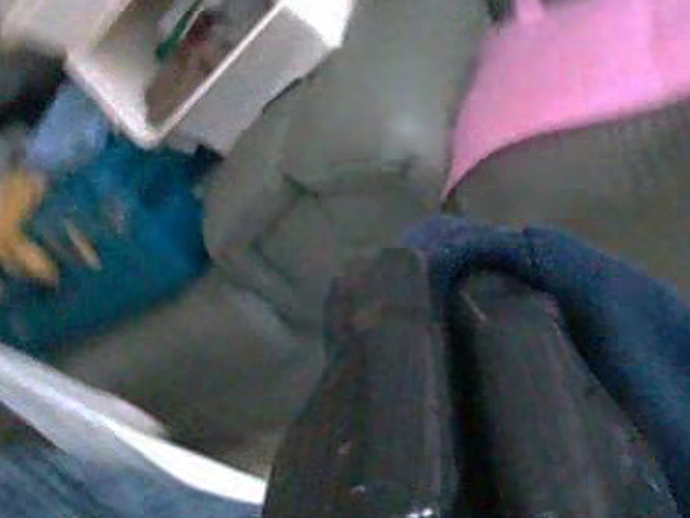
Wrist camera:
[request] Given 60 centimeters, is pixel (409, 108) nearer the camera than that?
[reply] no
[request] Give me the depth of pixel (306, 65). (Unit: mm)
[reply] approximately 1116 millimeters
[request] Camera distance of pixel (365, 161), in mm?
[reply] approximately 917 millimeters
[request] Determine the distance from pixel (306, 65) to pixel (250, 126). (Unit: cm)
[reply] approximately 12.8 centimeters
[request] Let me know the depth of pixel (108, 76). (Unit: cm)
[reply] approximately 115.5 centimeters
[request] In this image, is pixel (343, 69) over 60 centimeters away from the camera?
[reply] yes
